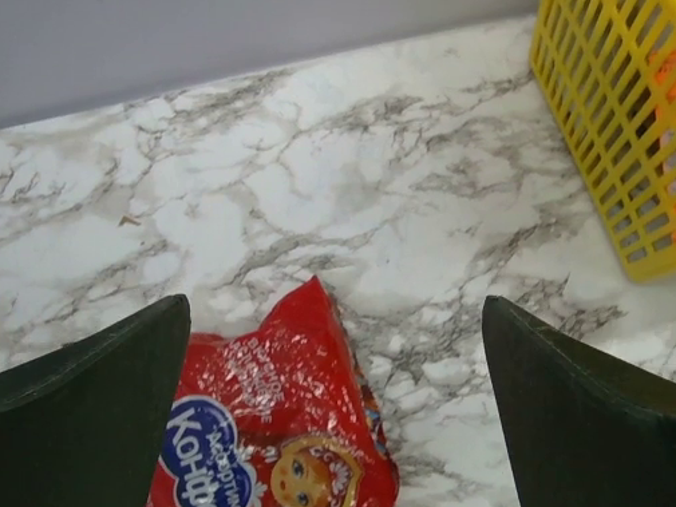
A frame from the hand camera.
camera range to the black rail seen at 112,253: Black rail not found.
depth at the spot at 113,391: 10.6 centimetres.
red snack bag pixel: 277,463
table (x, y): 272,182
